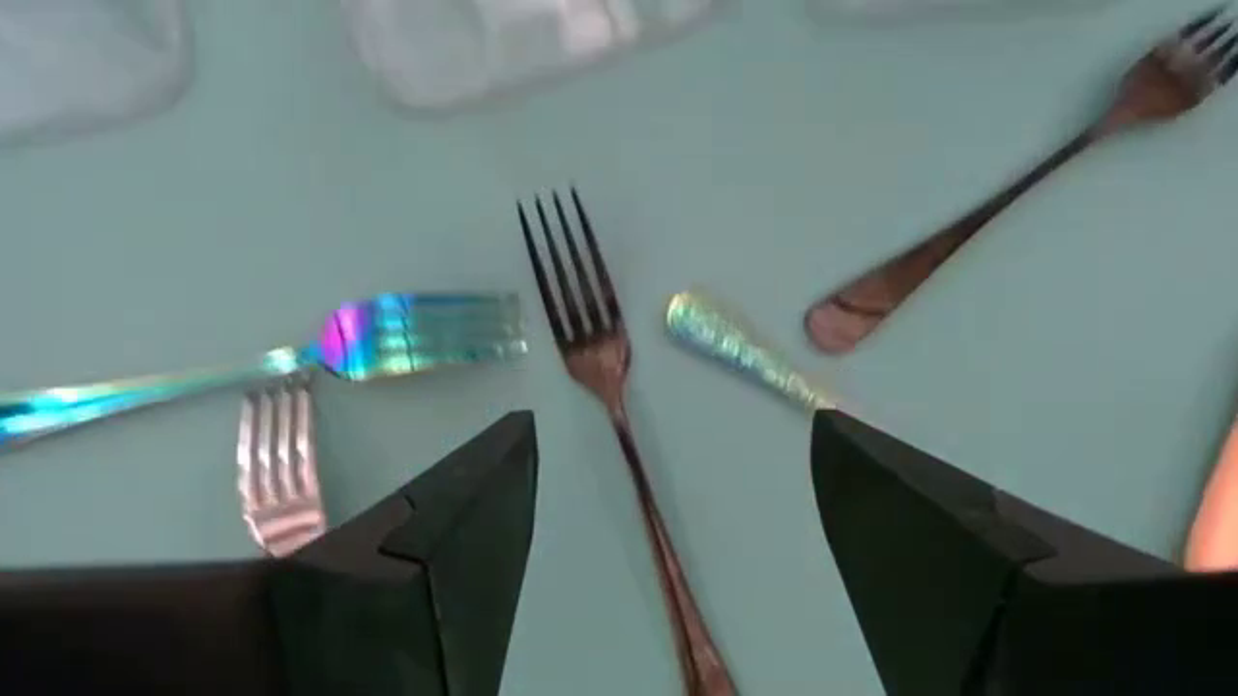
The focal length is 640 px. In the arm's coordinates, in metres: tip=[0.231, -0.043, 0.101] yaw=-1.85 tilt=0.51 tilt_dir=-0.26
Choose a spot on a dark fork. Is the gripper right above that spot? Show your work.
Dark fork: pixel (618, 387)
Where the gripper would land: (654, 449)
Gap right in the picture ≈ -0.012 m
Gap up in the picture ≈ 0.020 m
Picture right, in the arm's axes = (cos(yaw), sin(yaw)) = (cos(-1.85), sin(-1.85)) = (-0.276, -0.961)
Picture up, in the arm's axes = (-sin(yaw), cos(yaw)) = (0.961, -0.276)
Move = gap right × picture right + gap up × picture up = -0.012 × (-0.276, -0.961) + 0.020 × (0.961, -0.276) = (0.023, 0.006) m
Target = tip + move = (0.231, -0.043) + (0.023, 0.006) = (0.254, -0.037) m
Length of the move = √(0.023² + 0.006²) = 0.024 m
Lined up (within 0.02 m)? 0.024 ≥ 0.02, so no
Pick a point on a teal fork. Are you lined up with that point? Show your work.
Teal fork: pixel (271, 368)
Where the gripper would land: (654, 449)
Gap right in the picture ≈ -0.128 m
Gap up in the picture ≈ 0.026 m
Picture right, in the arm's axes = (cos(yaw), sin(yaw)) = (cos(-1.85), sin(-1.85)) = (-0.276, -0.961)
Picture up, in the arm's axes = (-sin(yaw), cos(yaw)) = (0.961, -0.276)
Move = gap right × picture right + gap up × picture up = -0.128 × (-0.276, -0.961) + 0.026 × (0.961, -0.276) = (0.060, 0.116) m
Target = tip + move = (0.231, -0.043) + (0.060, 0.116) = (0.291, 0.073) m
Length of the move = √(0.060² + 0.116²) = 0.131 m
Lined up (within 0.02 m)? 0.131 ≥ 0.02, so no
